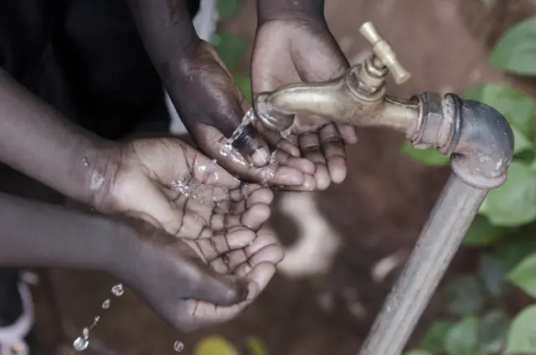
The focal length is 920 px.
Width of the pipe elbow joint located at x=466, y=137 please. Give it in inches. Format: JSON
Answer: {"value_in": 1.4}
Width of the brass faucet located at x=346, y=94 please. Give it in inches. Format: JSON
Answer: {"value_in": 1.9}
Measure longest side of the pipe elbow joint located at x=466, y=137. Give it in inches. Format: JSON
Answer: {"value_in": 2.2}
